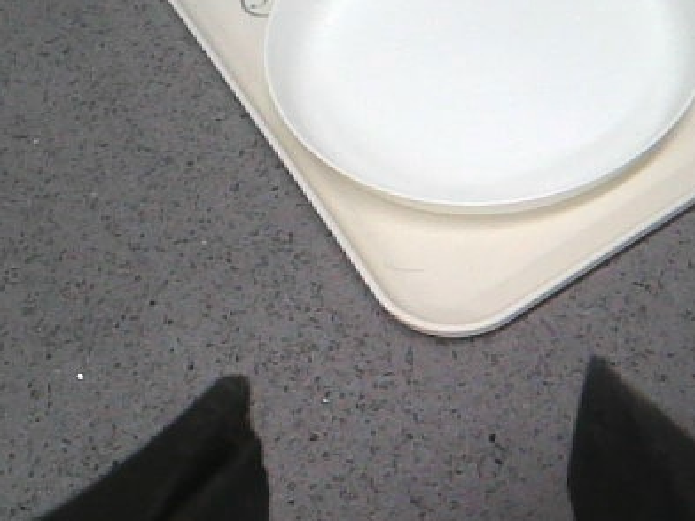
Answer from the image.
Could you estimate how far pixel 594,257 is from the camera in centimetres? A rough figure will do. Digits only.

30

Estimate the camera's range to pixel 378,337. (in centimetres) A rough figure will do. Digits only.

31

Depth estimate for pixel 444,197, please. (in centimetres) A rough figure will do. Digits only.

33

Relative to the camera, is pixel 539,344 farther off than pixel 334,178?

No

